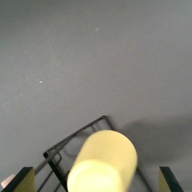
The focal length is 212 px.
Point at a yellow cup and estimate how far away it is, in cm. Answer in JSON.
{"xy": [102, 171], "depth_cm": 20.1}
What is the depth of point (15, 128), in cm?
38.5
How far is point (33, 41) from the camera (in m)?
0.356
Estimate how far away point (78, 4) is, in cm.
33.4
